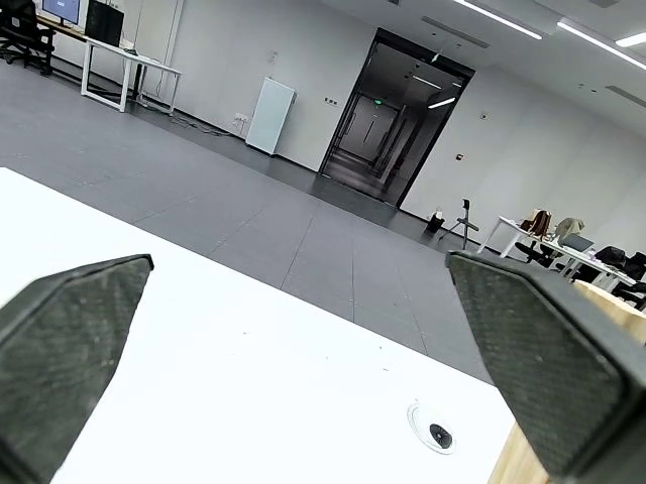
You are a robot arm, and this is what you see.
the surface at (196, 393) range from camera: 11.0 in
the surface at (163, 393) camera distance: 10.5 in
depth at the surface at (230, 415): 10.8 in
depth of the surface at (334, 357): 15.8 in
the surface at (478, 397) observed depth: 17.8 in
the surface at (45, 189) depth from viewpoint: 18.5 in
the surface at (126, 402) range from camera: 9.8 in
